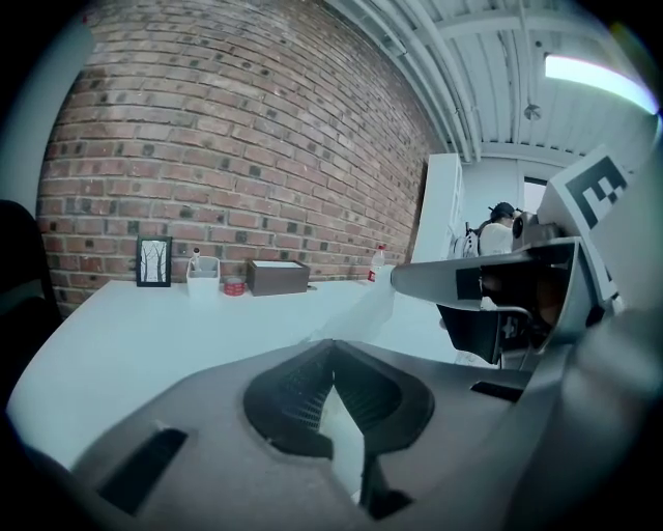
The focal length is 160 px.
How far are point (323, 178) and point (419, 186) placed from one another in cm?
103.8

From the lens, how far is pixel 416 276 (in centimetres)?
10.8

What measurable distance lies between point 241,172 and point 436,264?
581 millimetres

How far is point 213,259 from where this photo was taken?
44.0 cm

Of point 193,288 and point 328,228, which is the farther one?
point 328,228

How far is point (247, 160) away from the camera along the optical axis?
42.7 cm

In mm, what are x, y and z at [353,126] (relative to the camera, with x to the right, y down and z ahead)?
(109, -698, 639)

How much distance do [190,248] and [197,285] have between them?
0.148 m

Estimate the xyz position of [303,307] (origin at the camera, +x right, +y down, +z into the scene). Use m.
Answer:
(-0.089, 0.133, 0.459)

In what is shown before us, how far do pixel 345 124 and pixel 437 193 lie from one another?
0.941 m

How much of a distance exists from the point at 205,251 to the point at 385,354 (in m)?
0.566

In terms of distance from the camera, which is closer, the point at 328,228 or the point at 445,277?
the point at 445,277

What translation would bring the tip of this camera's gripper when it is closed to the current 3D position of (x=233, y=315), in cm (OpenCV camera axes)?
(-24.6, 7.3, 22.1)

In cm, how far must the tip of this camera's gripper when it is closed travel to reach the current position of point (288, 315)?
32.5

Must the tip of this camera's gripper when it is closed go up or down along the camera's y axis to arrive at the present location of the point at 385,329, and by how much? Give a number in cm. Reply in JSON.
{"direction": "down", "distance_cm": 13.9}

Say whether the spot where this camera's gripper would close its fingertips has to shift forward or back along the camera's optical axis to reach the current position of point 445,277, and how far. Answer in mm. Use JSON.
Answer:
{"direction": "back", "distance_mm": 24}

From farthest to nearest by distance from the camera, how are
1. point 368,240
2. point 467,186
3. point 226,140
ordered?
1. point 467,186
2. point 368,240
3. point 226,140

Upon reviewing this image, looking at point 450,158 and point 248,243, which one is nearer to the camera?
point 248,243

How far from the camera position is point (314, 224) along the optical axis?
664 millimetres

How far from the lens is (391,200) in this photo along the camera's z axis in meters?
0.978

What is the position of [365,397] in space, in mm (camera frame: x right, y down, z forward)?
(19, 76, 72)

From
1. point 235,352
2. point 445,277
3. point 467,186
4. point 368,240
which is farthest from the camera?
point 467,186

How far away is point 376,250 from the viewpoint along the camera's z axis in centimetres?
100.8

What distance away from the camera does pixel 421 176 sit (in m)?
1.197

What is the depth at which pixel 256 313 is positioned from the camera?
1.203ft

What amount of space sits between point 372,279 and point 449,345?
46.9 centimetres

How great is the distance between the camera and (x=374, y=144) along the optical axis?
29.80 inches
